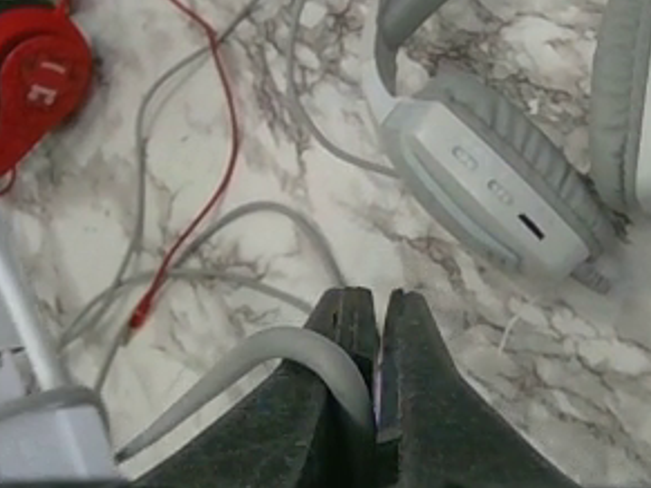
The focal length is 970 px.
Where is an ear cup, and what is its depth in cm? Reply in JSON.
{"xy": [488, 113], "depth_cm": 42.3}
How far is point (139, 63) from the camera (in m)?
0.676
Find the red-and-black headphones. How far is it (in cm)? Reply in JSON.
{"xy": [1, 43], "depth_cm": 62.6}
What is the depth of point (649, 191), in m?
0.393
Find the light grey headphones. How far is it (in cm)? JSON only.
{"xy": [522, 207], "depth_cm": 41.6}
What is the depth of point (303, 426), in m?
0.090
